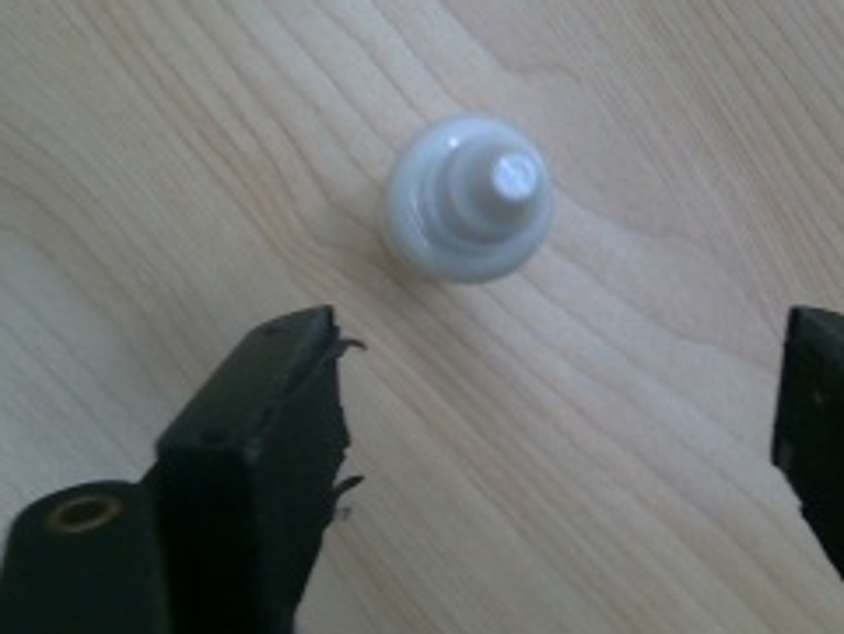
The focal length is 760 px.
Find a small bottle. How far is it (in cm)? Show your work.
Location: (443, 180)
Opposite edges: (386, 199), (551, 199)
Apparent size = 551 − 386 = 165 px
True size ≈ 2.9 cm
Depth = focal length × true size / apparent size = 760 × 2.9 / 165 = 13.4 cm
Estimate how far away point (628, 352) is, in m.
0.195
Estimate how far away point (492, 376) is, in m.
0.189
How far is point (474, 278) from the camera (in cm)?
14.0
